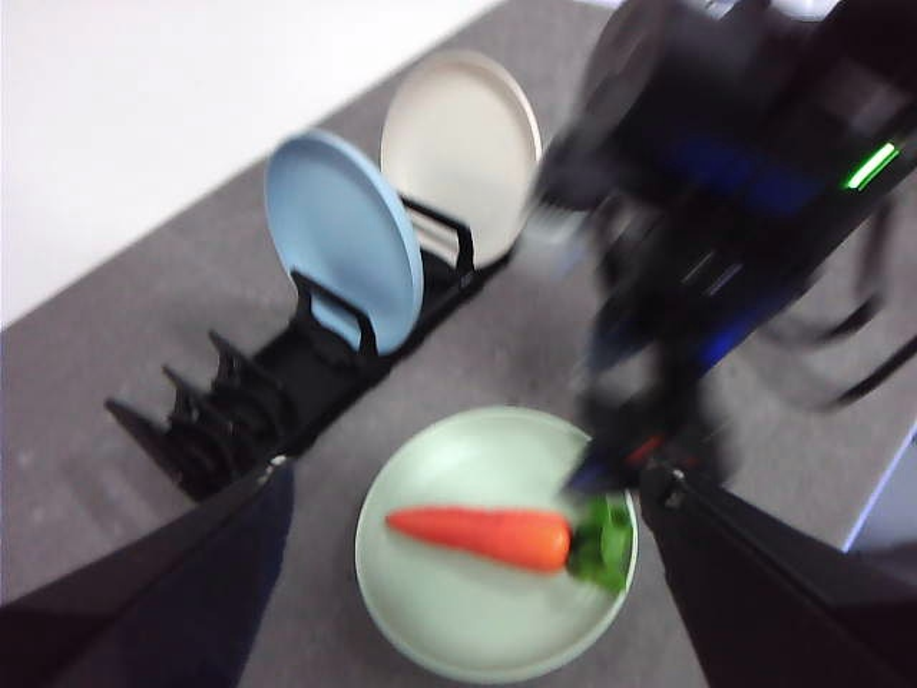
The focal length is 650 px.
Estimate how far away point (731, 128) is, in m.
0.23
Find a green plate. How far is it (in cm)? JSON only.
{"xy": [476, 619], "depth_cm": 44.7}
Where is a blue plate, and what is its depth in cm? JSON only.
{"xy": [338, 222], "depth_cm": 58.5}
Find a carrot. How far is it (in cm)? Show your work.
Position in the image: (526, 538)
Edges: (401, 532), (569, 543)
Apparent size = sqrt((569 - 401)^2 + (543 - 532)^2) = 168 px
True size ≈ 12.7 cm
Depth = focal length * true size / apparent size = 650 * 12.7 / 168 = 49.1 cm
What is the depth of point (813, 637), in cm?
7.9
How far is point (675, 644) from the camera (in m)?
0.42
